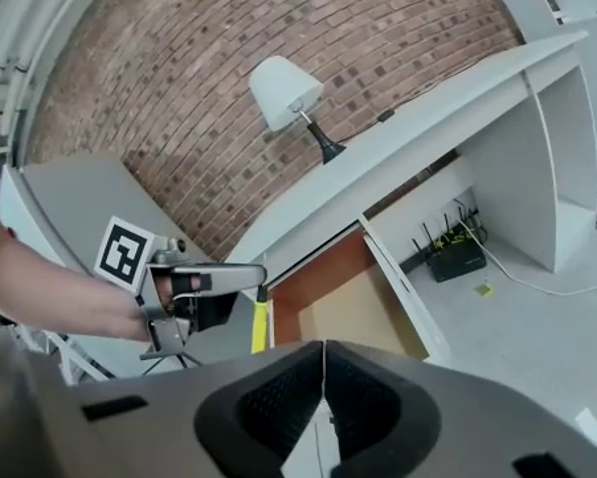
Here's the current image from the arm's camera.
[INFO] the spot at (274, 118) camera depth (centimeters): 55.8
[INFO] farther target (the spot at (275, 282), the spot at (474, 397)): spot at (275, 282)
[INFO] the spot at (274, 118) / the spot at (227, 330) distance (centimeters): 82.4
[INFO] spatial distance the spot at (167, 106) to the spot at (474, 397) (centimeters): 120.9
